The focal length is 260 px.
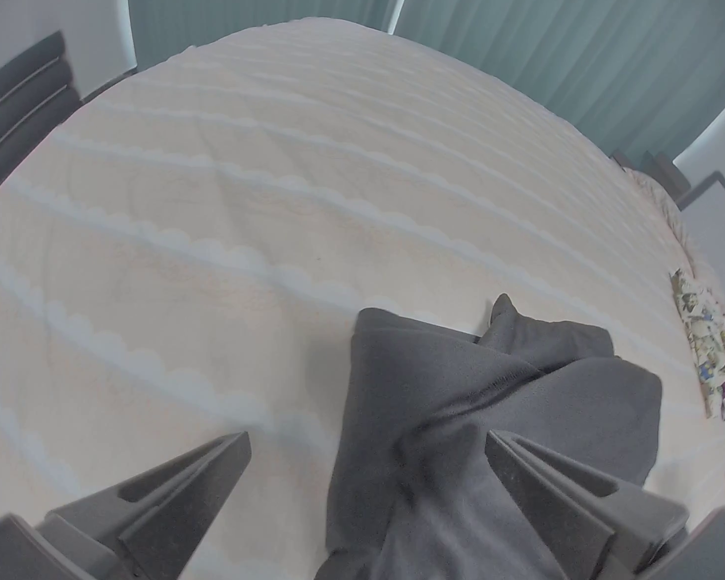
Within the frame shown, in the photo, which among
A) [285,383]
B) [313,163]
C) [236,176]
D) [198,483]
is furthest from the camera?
[313,163]

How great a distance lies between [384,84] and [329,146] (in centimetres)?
24.3

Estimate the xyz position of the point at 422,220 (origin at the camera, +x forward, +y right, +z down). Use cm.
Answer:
(20.1, 4.8, -5.6)

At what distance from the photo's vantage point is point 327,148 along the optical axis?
8.67 inches

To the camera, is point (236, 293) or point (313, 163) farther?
point (313, 163)

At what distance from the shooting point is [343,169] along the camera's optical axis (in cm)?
21.0

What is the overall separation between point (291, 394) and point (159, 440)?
0.071m

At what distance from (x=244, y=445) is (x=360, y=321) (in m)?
0.084

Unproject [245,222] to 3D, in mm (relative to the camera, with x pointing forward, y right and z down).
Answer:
(160, -77, -45)

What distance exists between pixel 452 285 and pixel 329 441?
0.420ft

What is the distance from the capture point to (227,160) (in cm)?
18.6

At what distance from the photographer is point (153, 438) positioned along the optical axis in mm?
89

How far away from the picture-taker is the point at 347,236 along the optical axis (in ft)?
0.569

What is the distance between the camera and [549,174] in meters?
0.355

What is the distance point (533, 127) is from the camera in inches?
19.27

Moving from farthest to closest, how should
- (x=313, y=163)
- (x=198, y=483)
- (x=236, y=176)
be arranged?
(x=313, y=163) > (x=236, y=176) > (x=198, y=483)

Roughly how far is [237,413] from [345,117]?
29.8 centimetres

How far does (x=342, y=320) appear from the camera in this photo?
14.3 cm

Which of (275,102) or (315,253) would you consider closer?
(315,253)

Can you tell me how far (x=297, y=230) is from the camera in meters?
0.166

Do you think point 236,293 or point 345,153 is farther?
point 345,153

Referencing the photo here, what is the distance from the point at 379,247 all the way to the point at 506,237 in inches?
5.31

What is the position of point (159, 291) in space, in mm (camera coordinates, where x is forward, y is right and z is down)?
(124, -116, -1)
